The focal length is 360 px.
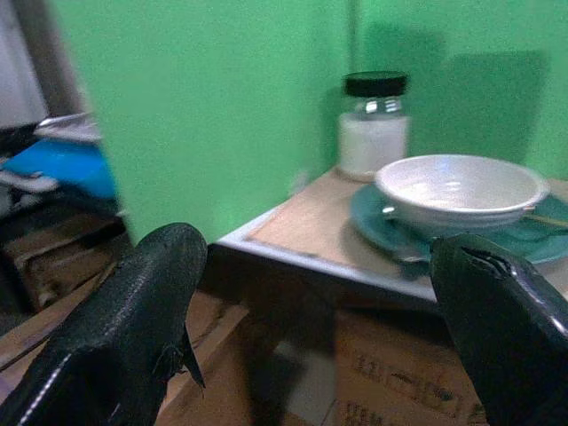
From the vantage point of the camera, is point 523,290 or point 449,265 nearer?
point 523,290

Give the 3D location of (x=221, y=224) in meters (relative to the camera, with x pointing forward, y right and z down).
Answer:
(0.427, -0.077, 0.013)

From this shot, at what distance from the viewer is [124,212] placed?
338mm

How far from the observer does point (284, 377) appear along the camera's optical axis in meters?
0.878

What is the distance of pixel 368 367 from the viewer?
1.932ft

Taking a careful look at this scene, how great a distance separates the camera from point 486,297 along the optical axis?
2.90 inches

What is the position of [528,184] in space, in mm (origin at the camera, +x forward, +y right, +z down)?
(330, 222, -27)

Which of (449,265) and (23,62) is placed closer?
(449,265)

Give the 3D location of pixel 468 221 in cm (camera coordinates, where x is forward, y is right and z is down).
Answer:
(29.9, 15.1, 0.7)

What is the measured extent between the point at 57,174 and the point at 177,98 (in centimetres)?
23.4

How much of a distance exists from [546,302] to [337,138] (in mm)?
525

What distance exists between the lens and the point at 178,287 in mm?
82

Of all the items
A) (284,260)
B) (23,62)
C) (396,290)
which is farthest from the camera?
(23,62)

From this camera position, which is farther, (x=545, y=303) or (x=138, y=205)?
(x=138, y=205)

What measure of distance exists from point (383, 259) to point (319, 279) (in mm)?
65

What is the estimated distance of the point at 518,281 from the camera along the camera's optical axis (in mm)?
68

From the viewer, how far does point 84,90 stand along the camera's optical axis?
0.288m

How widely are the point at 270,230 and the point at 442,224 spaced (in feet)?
0.639

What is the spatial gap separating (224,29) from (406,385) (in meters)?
0.552

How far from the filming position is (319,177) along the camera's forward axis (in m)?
0.547

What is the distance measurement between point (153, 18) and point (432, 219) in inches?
11.80

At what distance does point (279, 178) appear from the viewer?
48.8 centimetres

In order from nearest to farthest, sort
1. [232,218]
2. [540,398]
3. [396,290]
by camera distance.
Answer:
[540,398], [396,290], [232,218]
